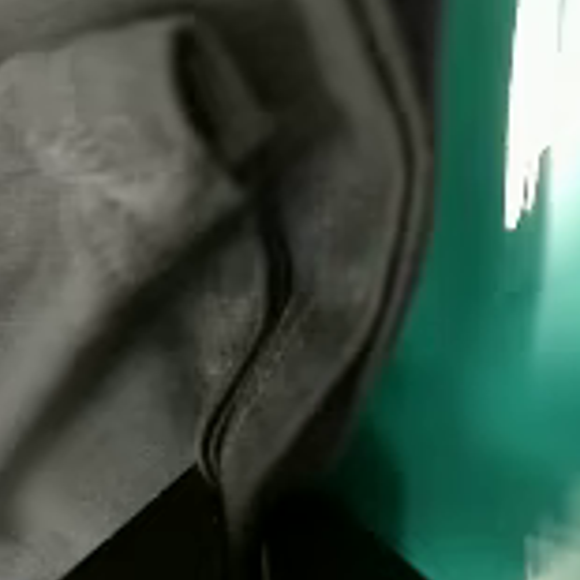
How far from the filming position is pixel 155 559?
0.368 feet

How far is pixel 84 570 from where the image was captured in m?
0.109

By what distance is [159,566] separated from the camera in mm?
110

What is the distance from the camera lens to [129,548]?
11.4 centimetres

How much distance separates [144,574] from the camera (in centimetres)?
10.8

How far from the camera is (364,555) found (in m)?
0.116
